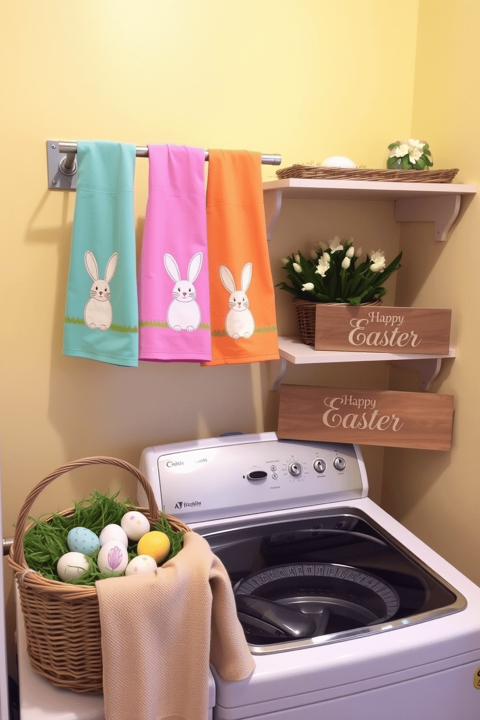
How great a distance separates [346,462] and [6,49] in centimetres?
122

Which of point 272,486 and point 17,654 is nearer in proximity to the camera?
point 17,654

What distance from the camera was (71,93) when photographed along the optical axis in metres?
1.34

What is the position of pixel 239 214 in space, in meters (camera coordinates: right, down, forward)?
(0.00, -0.32, 1.33)

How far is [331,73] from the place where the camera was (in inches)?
59.9

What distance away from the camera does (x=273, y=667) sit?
97 cm

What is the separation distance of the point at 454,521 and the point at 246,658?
724 millimetres

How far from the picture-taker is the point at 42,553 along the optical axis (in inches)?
39.9

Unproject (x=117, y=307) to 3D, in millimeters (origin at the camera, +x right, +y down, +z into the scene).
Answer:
(-253, -109, 1245)

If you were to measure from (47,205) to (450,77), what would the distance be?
100 centimetres

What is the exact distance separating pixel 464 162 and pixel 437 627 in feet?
3.34

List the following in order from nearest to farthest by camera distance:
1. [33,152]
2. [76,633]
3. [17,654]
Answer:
[76,633]
[17,654]
[33,152]

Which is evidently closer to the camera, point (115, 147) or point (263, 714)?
point (263, 714)

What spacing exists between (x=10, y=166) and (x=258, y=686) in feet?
3.78

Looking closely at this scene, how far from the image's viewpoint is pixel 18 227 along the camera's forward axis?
136 centimetres

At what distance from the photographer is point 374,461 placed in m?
1.78

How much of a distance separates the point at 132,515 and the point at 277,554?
375 mm

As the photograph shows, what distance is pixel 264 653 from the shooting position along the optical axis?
100cm

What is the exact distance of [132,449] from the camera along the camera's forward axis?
5.06ft

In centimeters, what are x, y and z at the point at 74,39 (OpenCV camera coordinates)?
(-36, -71, 133)

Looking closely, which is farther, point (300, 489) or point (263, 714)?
point (300, 489)

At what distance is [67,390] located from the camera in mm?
1461

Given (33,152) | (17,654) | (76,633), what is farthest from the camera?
(33,152)
